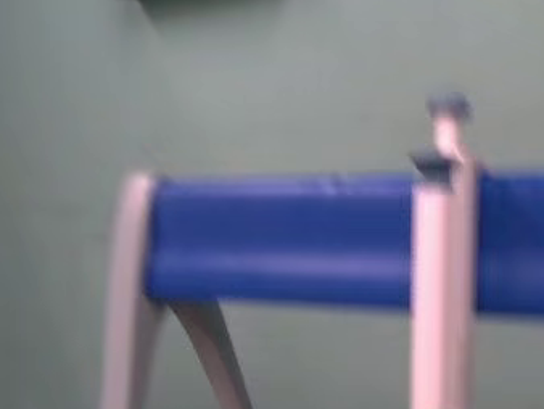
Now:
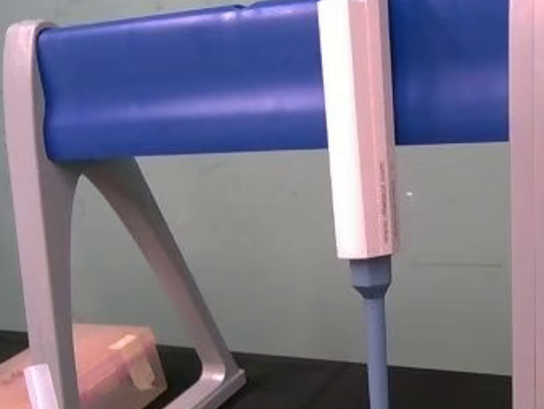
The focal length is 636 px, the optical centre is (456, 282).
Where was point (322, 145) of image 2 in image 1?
[403, 310]
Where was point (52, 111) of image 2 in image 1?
[157, 254]
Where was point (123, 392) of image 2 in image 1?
out of view
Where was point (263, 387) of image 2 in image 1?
out of view
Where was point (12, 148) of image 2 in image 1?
[115, 285]
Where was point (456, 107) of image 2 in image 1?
[532, 288]
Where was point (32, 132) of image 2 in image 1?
[137, 273]
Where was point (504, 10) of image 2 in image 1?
out of view
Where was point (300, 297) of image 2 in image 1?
out of view
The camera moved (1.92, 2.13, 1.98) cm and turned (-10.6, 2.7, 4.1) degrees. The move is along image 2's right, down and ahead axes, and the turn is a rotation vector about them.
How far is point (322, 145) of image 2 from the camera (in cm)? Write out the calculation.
Same point in image 1: (403, 310)
Lens distortion: small
Corrected for the turn = (403, 310) rotated by (10.6, -2.7, -4.1) degrees = (370, 197)
Shift in y = 197 - 145 = 52 px
Pixels from centre = 197 - 282 = -85 px
Depth = (focal length * move down - pixels from centre * move ahead) / shift = (636 * 2.13 - (-85) * 1.98) / 52 = (1354.68 - (-168.3)) / 52 = 1522.98 / 52 = 29.3 cm
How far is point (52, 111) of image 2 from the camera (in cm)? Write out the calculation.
Same point in image 1: (157, 254)
Lens distortion: too large to triangulate
Depth ≈ 33.5 cm
